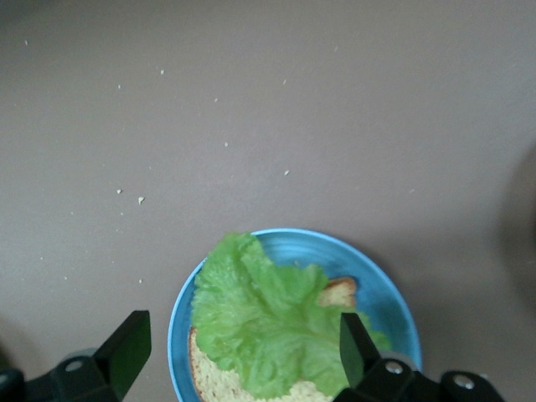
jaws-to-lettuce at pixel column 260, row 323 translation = right: 0.4 cm / down: 4.3 cm / forward: 8.0 cm
